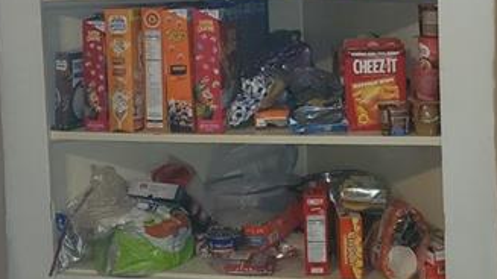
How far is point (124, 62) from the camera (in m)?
2.34
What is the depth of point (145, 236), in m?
2.27
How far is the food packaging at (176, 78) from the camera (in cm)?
224.3
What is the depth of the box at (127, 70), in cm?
237.5
